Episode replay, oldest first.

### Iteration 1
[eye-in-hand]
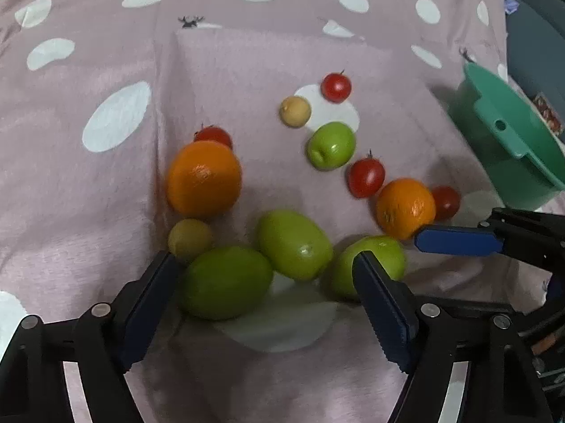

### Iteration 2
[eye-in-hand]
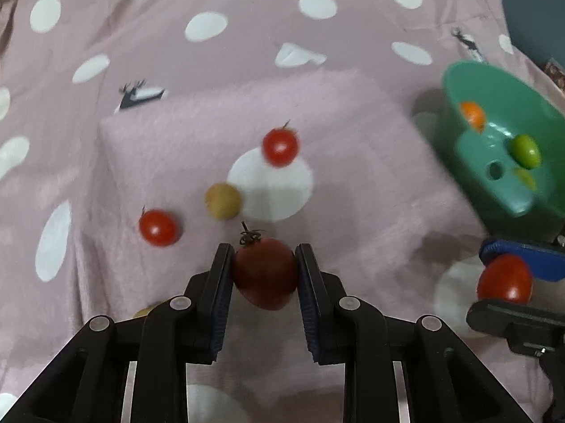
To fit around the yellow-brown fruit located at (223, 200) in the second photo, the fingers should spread 27 millimetres.
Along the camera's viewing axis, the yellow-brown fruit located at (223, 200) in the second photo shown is 189 millimetres out.
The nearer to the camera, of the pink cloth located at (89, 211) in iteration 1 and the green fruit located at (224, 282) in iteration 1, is the green fruit.
